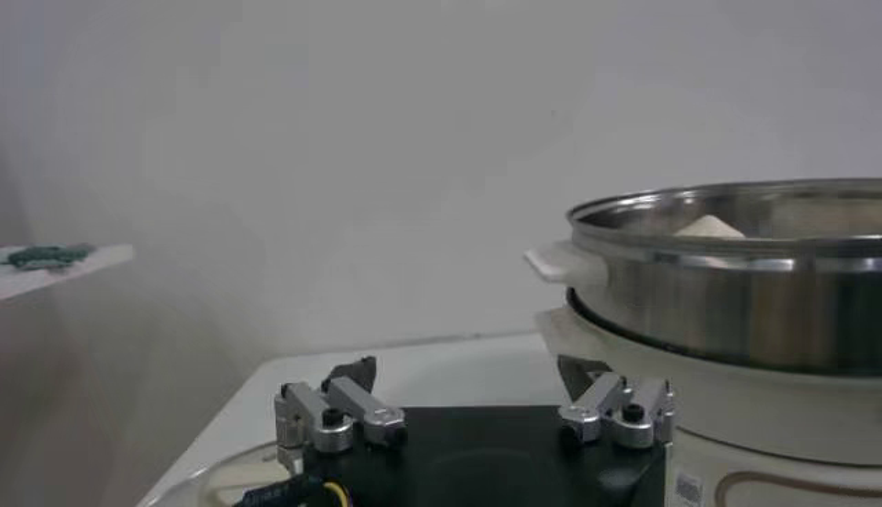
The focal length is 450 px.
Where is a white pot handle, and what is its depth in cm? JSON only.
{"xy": [561, 263], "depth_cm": 33.0}
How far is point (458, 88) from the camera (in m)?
0.629
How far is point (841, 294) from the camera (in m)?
0.225
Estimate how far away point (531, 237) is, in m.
0.680
